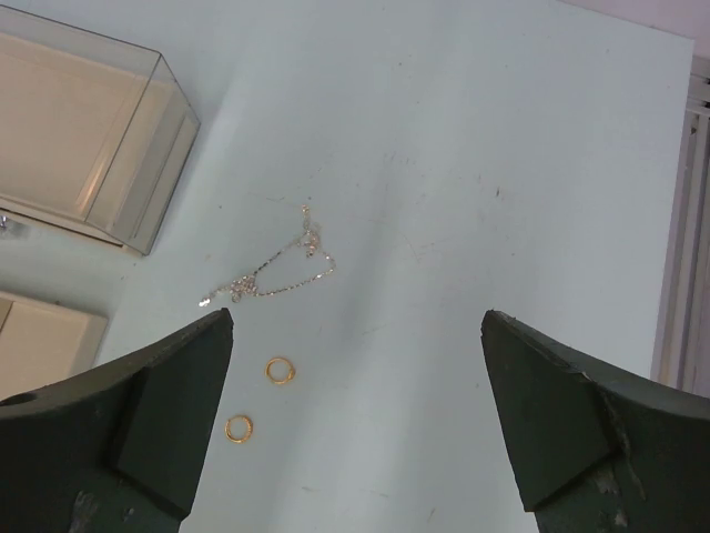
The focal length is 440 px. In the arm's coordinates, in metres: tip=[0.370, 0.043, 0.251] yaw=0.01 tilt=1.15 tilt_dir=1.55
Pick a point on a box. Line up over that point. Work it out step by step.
Box: pixel (100, 124)
Where the gripper would land: (344, 358)
Error right in the image ~ -0.207 m
Error up in the image ~ 0.190 m
Image right, in the arm's axes = (cos(yaw), sin(yaw)) = (cos(0.01), sin(0.01)) = (1.000, 0.010)
Image up, in the arm's axes = (-sin(yaw), cos(yaw)) = (-0.010, 1.000)
Move = error right * image right + error up * image up = -0.207 * (1.000, 0.010) + 0.190 * (-0.010, 1.000) = (-0.209, 0.188) m
Goal = tip + move = (0.370, 0.043) + (-0.209, 0.188) = (0.161, 0.231) m
Length of the move = sqrt((-0.209)**2 + 0.188**2) = 0.281 m
Already lined up (within 0.02 m)? 0.281 >= 0.02, so no
